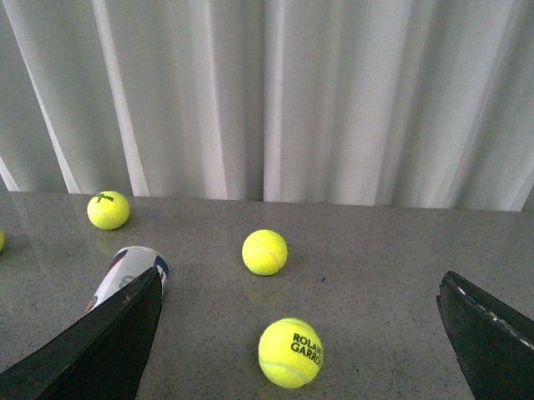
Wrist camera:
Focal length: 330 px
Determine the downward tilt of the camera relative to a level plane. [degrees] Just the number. 30
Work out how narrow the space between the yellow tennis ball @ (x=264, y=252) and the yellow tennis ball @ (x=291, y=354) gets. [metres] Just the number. 0.124
